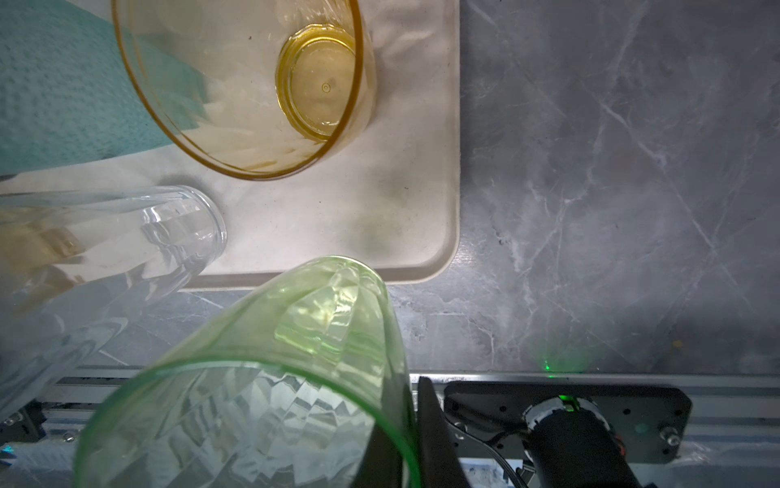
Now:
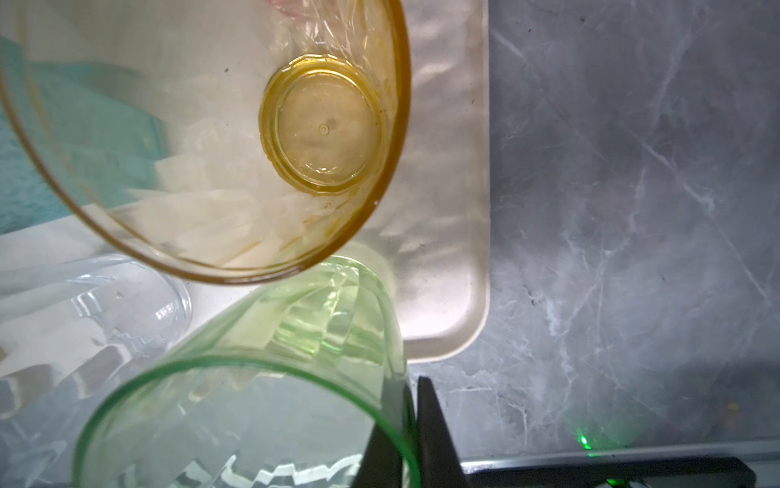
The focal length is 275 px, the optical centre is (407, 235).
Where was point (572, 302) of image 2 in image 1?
[534, 244]
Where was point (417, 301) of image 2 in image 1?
[402, 236]
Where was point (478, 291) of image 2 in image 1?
[451, 229]
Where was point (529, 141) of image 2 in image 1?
[498, 100]
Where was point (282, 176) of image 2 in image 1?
[293, 125]
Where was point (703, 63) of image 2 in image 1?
[659, 28]
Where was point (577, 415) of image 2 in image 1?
[537, 341]
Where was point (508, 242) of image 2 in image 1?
[479, 189]
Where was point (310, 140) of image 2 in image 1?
[316, 97]
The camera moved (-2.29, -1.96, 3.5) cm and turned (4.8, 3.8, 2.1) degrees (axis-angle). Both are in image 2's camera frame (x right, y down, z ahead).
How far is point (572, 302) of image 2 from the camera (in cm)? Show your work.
Same point in image 1: (534, 244)
Lens distortion: small
With the camera's turn undone = (534, 244) rotated by (-4.8, -3.8, -2.1) degrees = (514, 262)
Shift in x = 514 - 572 = -58 px
Pixels from centre = 514 - 407 = 107 px
Depth = (focal length · move right - pixels from centre · move ahead) / shift = (275 · (-2.29) - 107 · 3.5) / (-58) = (-629.75 - 374.5) / (-58) = -1004.25 / (-58) = 17.3 cm
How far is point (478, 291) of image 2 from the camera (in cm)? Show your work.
Same point in image 1: (451, 229)
Lens distortion: small
With the camera's turn undone = (451, 229) rotated by (-4.8, -3.8, -2.1) degrees = (433, 251)
Shift in x = 433 - 478 = -45 px
Pixels from centre = 433 - 407 = 26 px
Depth = (focal length · move right - pixels from centre · move ahead) / shift = (275 · (-2.29) - 26 · 3.5) / (-45) = (-629.75 - 91) / (-45) = -720.75 / (-45) = 16.0 cm
